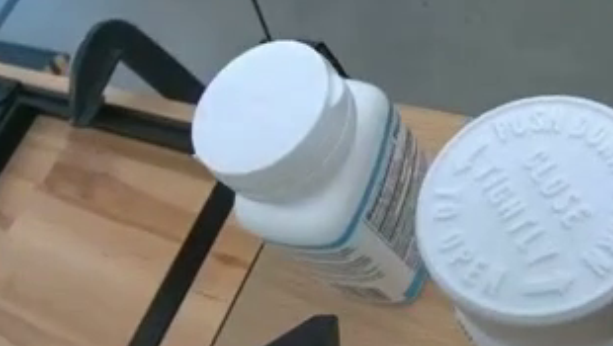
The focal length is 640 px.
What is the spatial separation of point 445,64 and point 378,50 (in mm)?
210

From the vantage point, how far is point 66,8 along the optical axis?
265.7cm

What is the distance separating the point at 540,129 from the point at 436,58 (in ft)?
5.108

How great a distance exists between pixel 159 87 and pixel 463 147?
1.804 ft

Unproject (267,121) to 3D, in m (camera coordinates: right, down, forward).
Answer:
(-0.008, -0.012, 0.162)

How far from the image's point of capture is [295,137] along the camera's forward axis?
155mm

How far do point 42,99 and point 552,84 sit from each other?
1.103m

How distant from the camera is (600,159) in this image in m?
0.103

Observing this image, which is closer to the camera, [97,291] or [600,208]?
[600,208]

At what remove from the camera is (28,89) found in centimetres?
65.0

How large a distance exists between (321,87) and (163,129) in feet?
1.315

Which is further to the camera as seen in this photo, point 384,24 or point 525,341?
point 384,24

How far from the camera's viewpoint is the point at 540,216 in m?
0.103

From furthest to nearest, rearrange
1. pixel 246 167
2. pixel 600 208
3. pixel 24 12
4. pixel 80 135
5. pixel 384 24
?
pixel 24 12, pixel 384 24, pixel 80 135, pixel 246 167, pixel 600 208

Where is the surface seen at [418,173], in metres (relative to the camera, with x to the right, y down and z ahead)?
(0.035, 0.000, 0.197)

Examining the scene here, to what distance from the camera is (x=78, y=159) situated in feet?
1.959

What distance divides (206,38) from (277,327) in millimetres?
1995

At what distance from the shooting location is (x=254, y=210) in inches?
7.02

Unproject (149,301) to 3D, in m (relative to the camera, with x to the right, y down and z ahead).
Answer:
(-0.109, 0.092, 0.476)

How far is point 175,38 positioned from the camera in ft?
7.307

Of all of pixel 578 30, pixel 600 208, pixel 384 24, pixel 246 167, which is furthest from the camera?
pixel 384 24

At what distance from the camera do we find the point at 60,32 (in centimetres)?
258.8

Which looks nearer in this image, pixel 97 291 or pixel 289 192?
pixel 289 192
